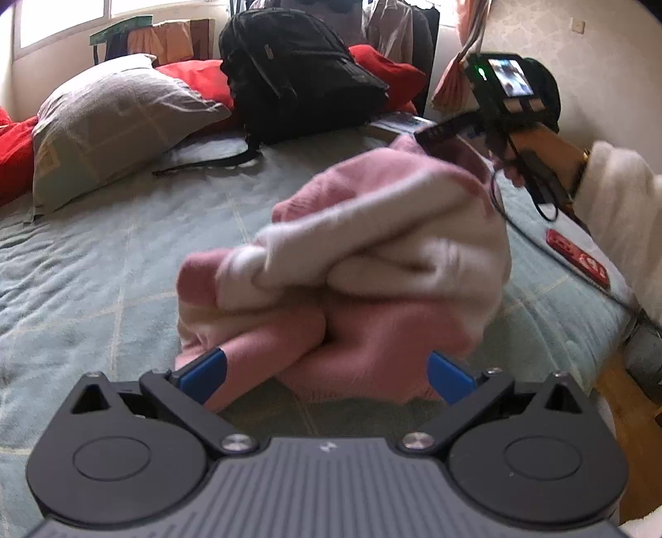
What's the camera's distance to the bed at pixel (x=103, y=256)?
around 32.7 centimeters
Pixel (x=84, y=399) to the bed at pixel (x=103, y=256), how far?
around 34.8 centimeters
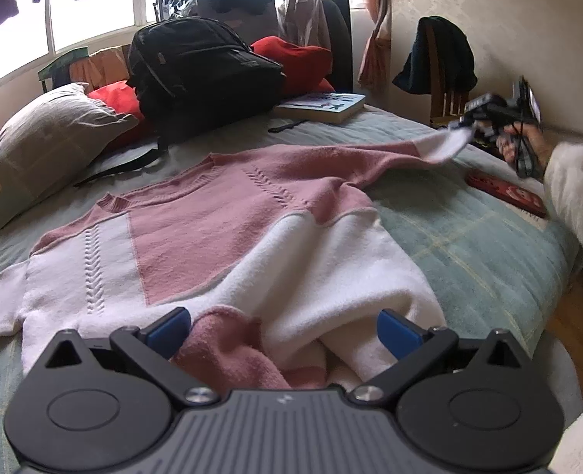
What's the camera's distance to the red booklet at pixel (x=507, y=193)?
around 38.2 centimeters
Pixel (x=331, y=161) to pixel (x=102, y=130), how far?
around 50.7 centimeters
